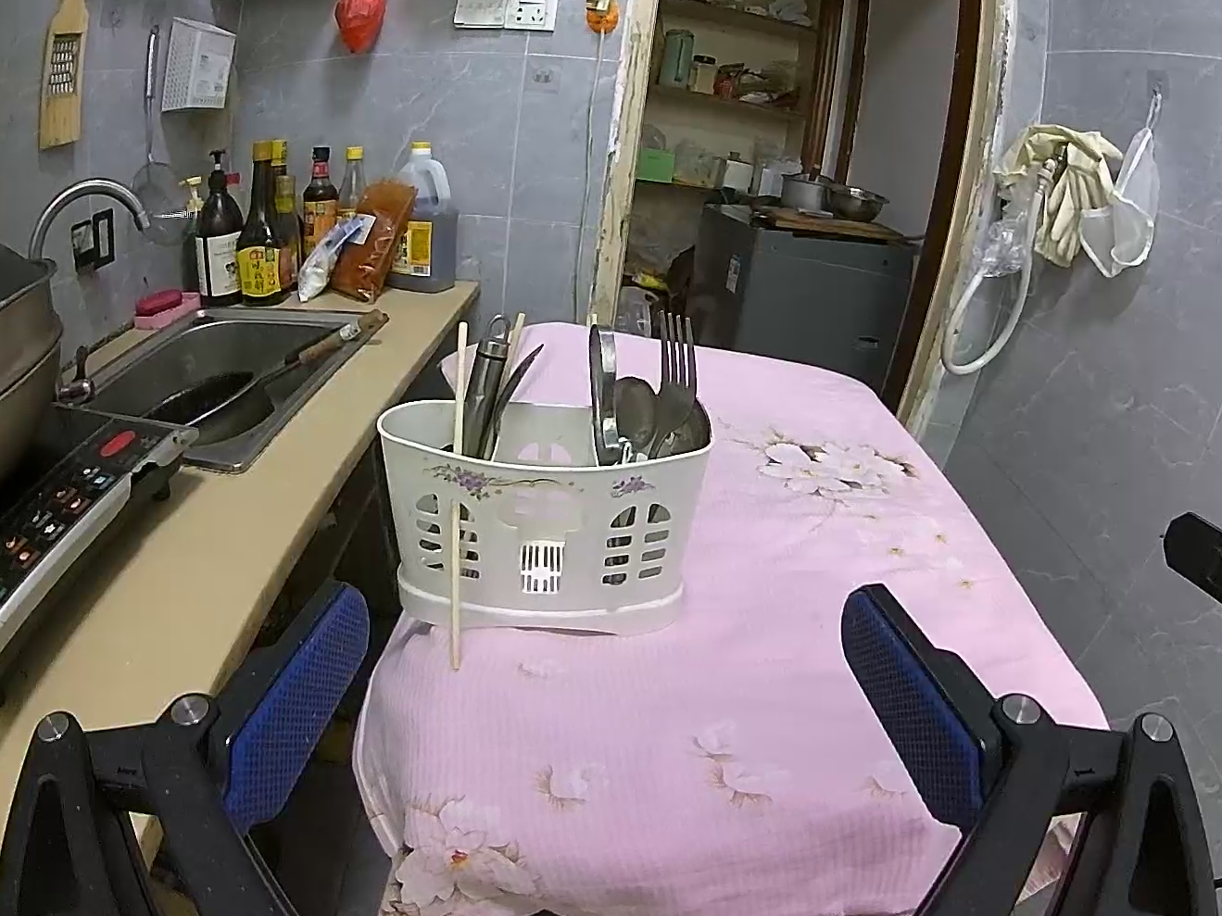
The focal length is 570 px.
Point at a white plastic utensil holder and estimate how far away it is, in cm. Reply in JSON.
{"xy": [565, 540], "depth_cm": 30.4}
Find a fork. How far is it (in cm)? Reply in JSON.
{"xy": [678, 347], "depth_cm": 30.4}
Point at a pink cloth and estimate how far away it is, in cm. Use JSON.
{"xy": [704, 783], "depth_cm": 24.1}
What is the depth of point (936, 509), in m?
0.501
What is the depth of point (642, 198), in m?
2.140
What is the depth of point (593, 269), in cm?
99.7
